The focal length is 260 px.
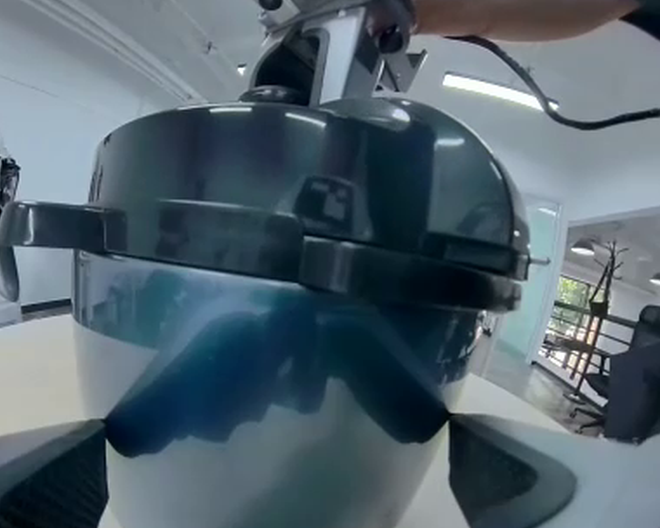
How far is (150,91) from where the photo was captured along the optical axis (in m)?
2.720

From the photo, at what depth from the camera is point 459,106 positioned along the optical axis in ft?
11.524

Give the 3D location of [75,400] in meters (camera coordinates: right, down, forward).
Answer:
(-0.289, 0.150, 0.190)

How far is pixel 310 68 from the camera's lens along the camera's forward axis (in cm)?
18.9

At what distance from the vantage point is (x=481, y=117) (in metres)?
3.476

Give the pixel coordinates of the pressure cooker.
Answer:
(266, 381)

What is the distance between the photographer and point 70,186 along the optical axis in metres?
1.912

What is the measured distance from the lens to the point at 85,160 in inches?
80.51

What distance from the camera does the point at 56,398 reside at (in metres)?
0.176

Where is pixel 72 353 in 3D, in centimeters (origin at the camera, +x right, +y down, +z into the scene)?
(-39.6, 12.8, 27.4)

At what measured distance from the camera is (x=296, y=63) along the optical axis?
0.186 metres
